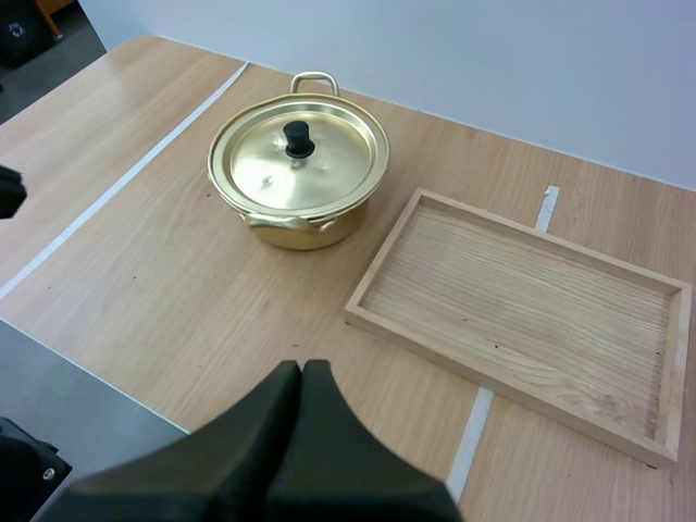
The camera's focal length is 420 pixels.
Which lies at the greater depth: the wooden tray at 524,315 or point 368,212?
Point 368,212

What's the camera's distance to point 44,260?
Approx. 43 cm

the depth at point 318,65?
Approx. 56 cm

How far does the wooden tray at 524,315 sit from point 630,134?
Approx. 24 cm

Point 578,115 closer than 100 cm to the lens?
Yes

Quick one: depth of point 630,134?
Approx. 44 cm

